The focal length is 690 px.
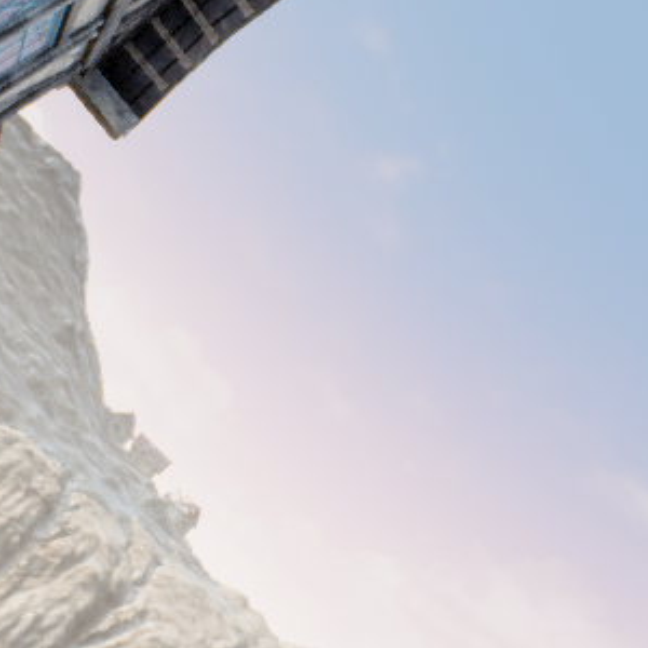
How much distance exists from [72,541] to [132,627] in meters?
7.76

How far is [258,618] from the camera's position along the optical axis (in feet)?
255

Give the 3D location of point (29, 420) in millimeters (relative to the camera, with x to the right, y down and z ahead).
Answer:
(-28149, 8943, 65957)

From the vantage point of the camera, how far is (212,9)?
20.0ft

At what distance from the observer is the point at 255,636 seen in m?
68.4

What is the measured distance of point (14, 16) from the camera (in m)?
3.73

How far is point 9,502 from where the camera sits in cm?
4916

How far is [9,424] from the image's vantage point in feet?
201

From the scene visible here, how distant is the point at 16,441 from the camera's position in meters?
56.0

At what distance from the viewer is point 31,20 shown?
3879mm

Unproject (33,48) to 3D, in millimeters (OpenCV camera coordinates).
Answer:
(-1955, -1860, 4511)

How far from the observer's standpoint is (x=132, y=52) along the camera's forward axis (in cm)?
632

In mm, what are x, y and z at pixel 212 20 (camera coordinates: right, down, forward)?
(-1020, -2783, 6142)
